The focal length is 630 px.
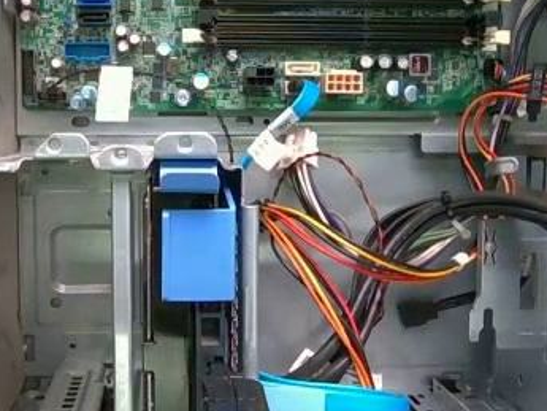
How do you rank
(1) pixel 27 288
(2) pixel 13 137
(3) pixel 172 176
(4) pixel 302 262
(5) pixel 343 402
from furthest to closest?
(1) pixel 27 288 → (2) pixel 13 137 → (4) pixel 302 262 → (5) pixel 343 402 → (3) pixel 172 176

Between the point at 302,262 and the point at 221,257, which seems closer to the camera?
the point at 221,257

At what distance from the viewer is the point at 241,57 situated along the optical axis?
308 millimetres

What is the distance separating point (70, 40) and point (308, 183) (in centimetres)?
13.6

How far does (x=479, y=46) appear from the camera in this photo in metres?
0.329

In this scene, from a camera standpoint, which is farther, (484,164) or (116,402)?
(484,164)

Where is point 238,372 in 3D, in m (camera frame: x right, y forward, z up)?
(-0.011, 0.192, -0.050)

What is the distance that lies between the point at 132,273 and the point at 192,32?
15.5 cm

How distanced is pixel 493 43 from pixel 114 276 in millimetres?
233

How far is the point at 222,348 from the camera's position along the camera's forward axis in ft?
0.613

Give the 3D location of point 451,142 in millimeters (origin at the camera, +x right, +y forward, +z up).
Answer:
(91, 338, 33)

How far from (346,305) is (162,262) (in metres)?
0.121

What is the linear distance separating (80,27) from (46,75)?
0.093 ft

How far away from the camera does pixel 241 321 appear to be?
7.52 inches

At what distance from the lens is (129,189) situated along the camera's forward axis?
0.175m

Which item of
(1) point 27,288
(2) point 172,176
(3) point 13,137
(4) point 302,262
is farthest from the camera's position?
(1) point 27,288

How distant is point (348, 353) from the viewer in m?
0.277

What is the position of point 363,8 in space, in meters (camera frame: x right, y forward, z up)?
(0.045, 0.314, 0.098)

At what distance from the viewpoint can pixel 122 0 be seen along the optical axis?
0.294m

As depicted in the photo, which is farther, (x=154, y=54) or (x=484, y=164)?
(x=484, y=164)

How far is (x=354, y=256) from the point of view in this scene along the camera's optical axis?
268mm

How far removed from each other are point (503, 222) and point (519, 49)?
0.091 metres

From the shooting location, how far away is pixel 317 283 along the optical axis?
27.2cm
